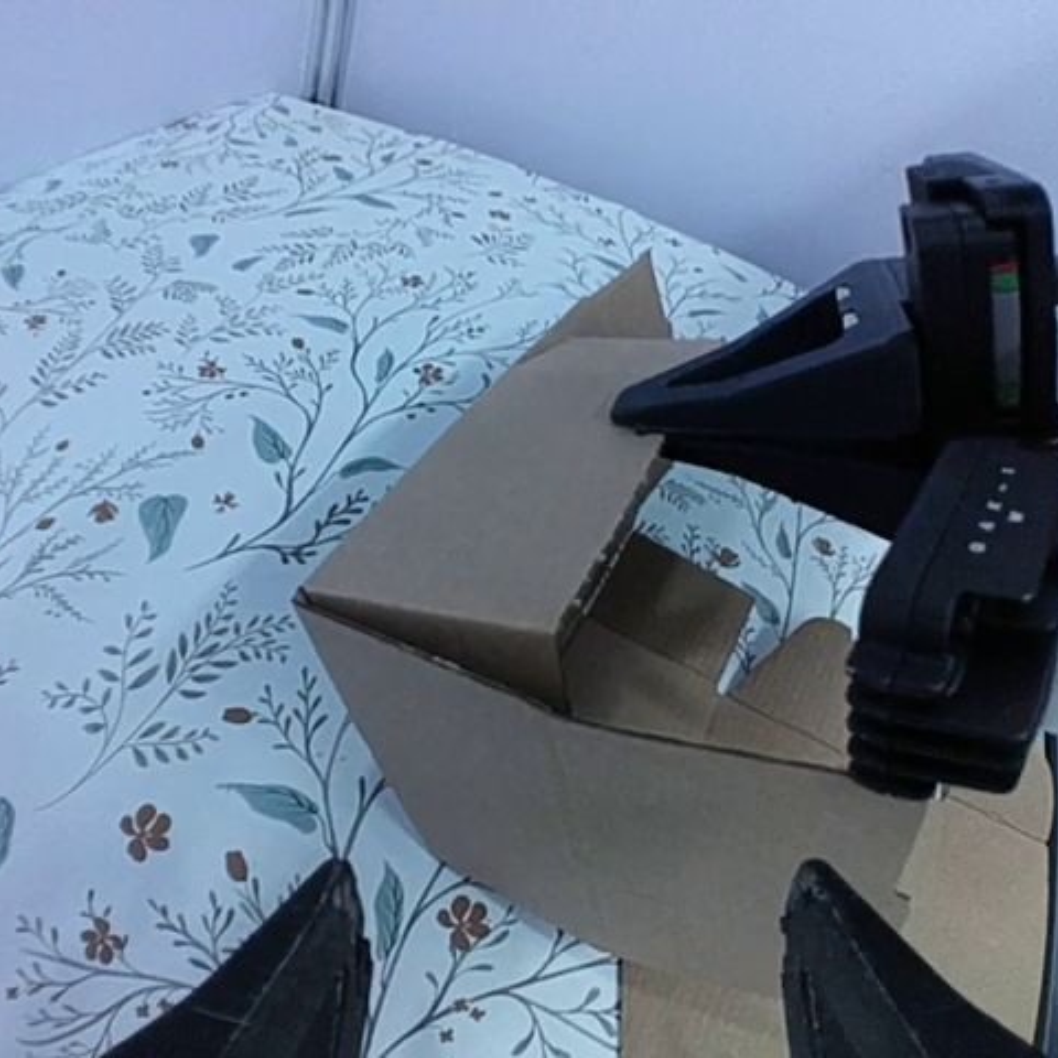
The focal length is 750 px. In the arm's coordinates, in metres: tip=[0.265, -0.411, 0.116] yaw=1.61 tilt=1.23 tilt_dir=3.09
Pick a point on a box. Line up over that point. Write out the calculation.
Box: at (523, 655)
Spot straight below the gripper: (465, 1008)
Gap right in the picture ≈ -0.007 m (measured in the arm's xy plane; from this camera angle, the point appears right of the landing spot)
Gap up in the picture ≈ 0.046 m
Picture right, in the arm's axes = (cos(yaw), sin(yaw)) = (cos(1.61), sin(1.61)) = (-0.039, 0.999)
Picture up, in the arm's axes = (-sin(yaw), cos(yaw)) = (-0.999, -0.039)
Move = gap right × picture right + gap up × picture up = -0.007 × (-0.039, 0.999) + 0.046 × (-0.999, -0.039) = (-0.046, -0.009) m
Goal = tip + move = (0.265, -0.411) + (-0.046, -0.009) = (0.219, -0.420) m
Length of the move = √((-0.046)² + (-0.009)²) = 0.047 m
Lined up already (within 0.02 m)? 0.047 ≥ 0.02, so no
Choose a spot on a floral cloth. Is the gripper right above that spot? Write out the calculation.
Floral cloth: at (162, 364)
Spot straight below the gripper: (465, 1008)
Gap right in the picture ≈ -0.172 m
Gap up in the picture ≈ 0.245 m
Picture right, in the arm's axes = (cos(yaw), sin(yaw)) = (cos(1.61), sin(1.61)) = (-0.039, 0.999)
Picture up, in the arm's axes = (-sin(yaw), cos(yaw)) = (-0.999, -0.039)
Move = gap right × picture right + gap up × picture up = -0.172 × (-0.039, 0.999) + 0.245 × (-0.999, -0.039) = (-0.238, -0.181) m
Goal = tip + move = (0.265, -0.411) + (-0.238, -0.181) = (0.027, -0.592) m
Length of the move = √((-0.238)² + (-0.181)²) = 0.299 m
Lined up (within 0.02 m)? 0.299 ≥ 0.02, so no
